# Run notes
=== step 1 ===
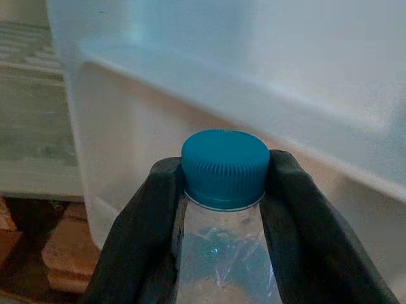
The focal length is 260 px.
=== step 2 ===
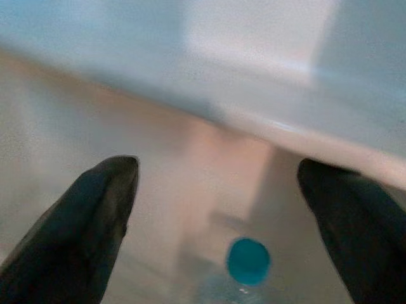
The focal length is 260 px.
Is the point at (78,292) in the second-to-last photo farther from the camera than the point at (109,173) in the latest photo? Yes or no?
yes
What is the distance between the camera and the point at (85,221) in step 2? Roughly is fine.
6cm
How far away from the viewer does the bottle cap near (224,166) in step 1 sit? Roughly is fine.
8cm
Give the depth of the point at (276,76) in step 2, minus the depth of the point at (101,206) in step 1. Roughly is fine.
-26cm
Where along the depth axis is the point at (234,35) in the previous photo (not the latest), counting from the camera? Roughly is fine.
22cm
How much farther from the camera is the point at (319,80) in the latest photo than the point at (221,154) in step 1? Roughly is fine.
4cm
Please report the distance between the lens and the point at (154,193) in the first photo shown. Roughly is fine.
7cm
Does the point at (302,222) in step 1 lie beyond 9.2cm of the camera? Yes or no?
no
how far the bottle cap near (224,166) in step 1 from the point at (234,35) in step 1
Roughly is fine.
18cm
